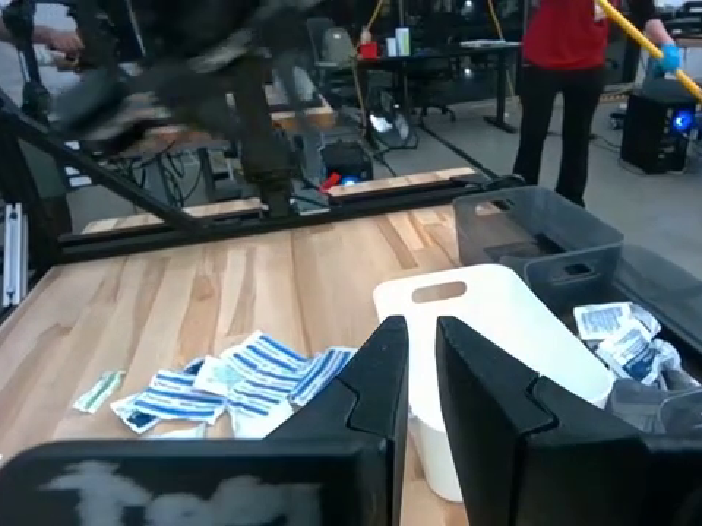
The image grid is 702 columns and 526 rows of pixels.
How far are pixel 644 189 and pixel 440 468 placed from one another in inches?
129.62

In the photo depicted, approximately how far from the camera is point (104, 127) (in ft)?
0.853

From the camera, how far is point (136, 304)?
25.05 inches

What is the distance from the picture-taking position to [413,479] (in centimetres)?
35.1

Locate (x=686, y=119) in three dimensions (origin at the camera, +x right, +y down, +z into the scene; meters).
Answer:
(2.212, -0.950, 2.953)

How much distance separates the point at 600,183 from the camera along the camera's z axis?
3126 millimetres

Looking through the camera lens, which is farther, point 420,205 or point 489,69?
point 489,69

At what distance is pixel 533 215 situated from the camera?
0.662 meters

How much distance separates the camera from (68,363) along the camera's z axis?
0.537m

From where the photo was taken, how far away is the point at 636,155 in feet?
10.642

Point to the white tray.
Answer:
[508,329]

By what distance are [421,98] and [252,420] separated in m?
4.536

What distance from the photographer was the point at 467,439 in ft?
0.268

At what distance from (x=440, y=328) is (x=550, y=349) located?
0.942ft

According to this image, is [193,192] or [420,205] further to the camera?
[193,192]

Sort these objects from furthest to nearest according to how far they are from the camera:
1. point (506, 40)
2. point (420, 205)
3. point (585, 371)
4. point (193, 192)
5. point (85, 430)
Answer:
point (506, 40) → point (193, 192) → point (420, 205) → point (85, 430) → point (585, 371)

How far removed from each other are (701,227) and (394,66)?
280.4 centimetres

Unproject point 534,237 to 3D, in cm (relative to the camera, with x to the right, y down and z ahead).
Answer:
(26.4, -3.7, 66.6)
